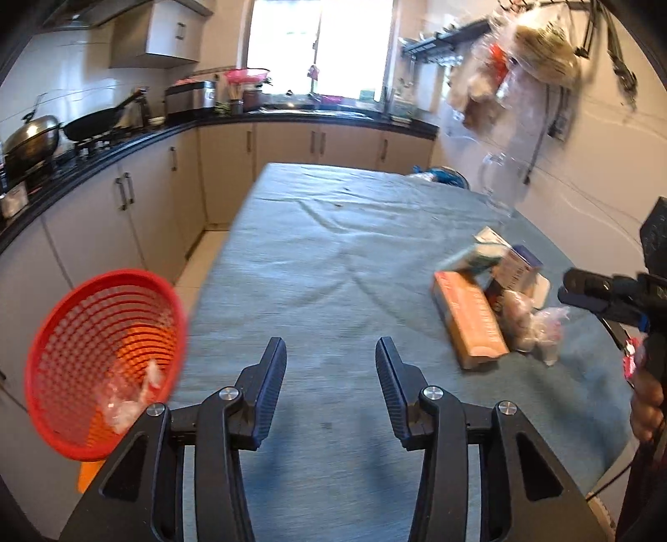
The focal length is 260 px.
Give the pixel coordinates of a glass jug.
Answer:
[496, 184]

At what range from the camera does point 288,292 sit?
0.235 meters

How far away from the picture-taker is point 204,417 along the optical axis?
0.063 metres

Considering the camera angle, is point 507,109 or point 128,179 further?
point 128,179

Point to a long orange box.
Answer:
(469, 319)

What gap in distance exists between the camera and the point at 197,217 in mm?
1435

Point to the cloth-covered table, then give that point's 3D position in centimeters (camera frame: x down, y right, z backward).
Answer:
(325, 250), at (-3.1, -0.7, -29.6)

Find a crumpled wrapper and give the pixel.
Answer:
(129,400)

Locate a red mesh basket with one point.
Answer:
[104, 363]

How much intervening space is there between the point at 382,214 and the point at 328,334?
26.0 centimetres

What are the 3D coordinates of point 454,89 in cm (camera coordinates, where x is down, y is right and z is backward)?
(-93.7, 61.0, -91.0)

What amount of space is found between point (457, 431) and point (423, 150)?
1653 mm

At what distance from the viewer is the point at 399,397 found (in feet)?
0.255

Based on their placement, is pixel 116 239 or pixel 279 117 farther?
pixel 279 117

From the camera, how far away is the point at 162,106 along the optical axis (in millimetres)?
1168

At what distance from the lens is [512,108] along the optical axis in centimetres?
54.6

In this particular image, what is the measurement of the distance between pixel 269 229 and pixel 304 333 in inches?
6.66

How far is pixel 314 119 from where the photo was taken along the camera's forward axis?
1.252m

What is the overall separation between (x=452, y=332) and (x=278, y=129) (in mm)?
1448

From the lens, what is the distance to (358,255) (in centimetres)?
29.8

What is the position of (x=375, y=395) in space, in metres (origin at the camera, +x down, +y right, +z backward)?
(0.082, 0.031, -0.165)

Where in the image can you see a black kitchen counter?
(127, 146)

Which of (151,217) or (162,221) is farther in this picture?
(162,221)
